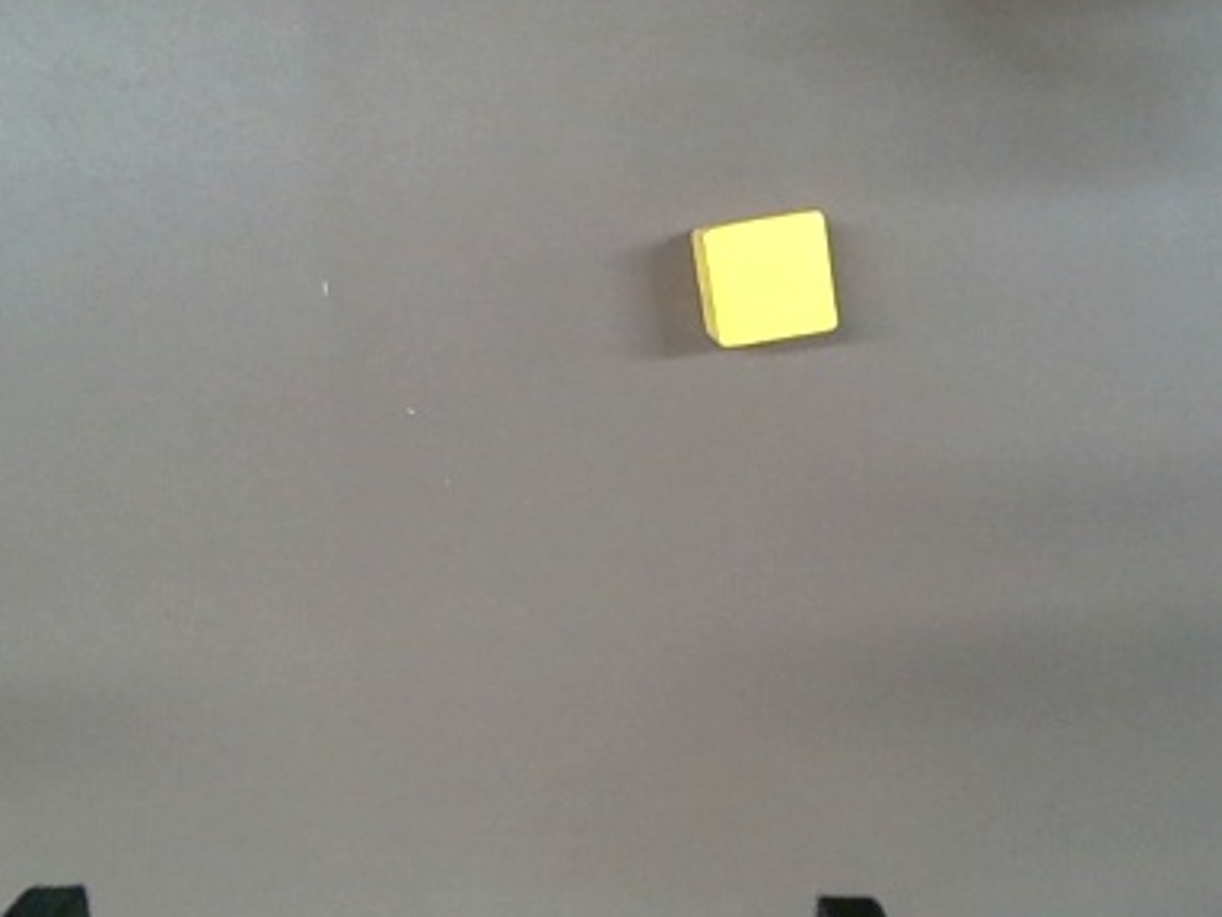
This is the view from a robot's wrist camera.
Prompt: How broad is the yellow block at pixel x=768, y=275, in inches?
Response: Around 2.1 in

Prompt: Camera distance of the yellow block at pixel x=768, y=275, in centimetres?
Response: Around 50.5 cm

